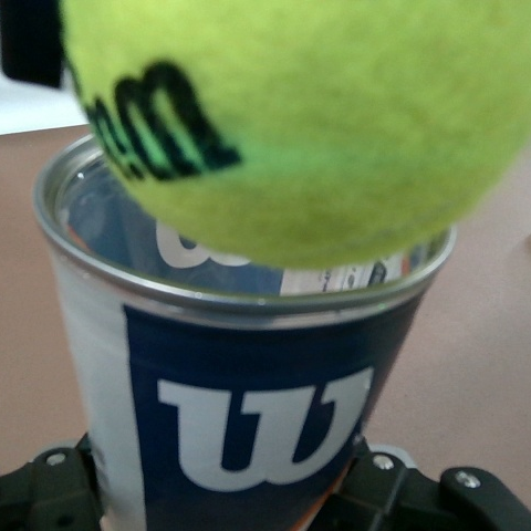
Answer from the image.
From the wrist camera, does the yellow-green tennis ball @ [297, 133] show up left or right of the gripper?
Answer:
right
I need the distance from the fingertips to the can.
Answer:
10.4 cm
Find the distance between the yellow-green tennis ball @ [297, 133] and the camera.
Answer:
5.6 cm
